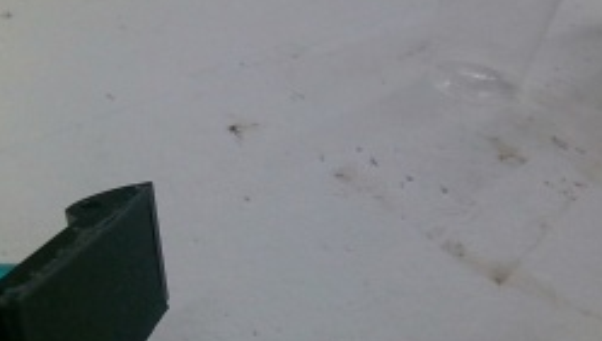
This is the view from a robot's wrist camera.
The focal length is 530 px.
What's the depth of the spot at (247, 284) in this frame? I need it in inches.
6.2 in
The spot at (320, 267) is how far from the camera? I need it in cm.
16.3 cm
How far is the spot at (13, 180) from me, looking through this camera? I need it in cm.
18.7 cm
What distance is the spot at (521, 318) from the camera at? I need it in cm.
15.2 cm
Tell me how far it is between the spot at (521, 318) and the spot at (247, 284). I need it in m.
0.083 m
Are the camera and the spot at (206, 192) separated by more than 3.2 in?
yep
